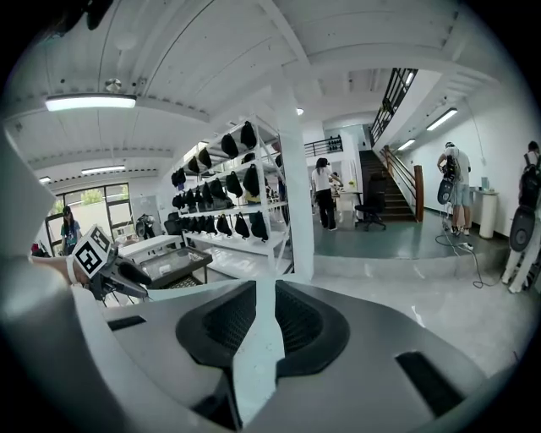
- Find the distance between the stairs at pixel 385,182 and the camera. (Unit: centimetres)
- That's 201 cm.
- Depth reading at the spot at pixel 318,239 (centimetres)?
- The camera is 214 cm from the spot at pixel 318,239.
- Work out which of the spot at pixel 155,185 and the spot at pixel 351,216 is closer to the camera.
- Looks like the spot at pixel 351,216.
- the camera and the spot at pixel 272,257 less than 60 cm apart? Answer yes or no.
- No
- Distance of the stairs at pixel 385,182 relative to the spot at pixel 155,185 (centimetres)?
- Approximately 662 cm.
- Depth of the spot at pixel 281,134 from the viewer (centimetres)?
- It's about 135 cm away.
- Determine whether the spot at pixel 258,235 or the spot at pixel 166,238 is closer to the camera.
- The spot at pixel 258,235 is nearer.
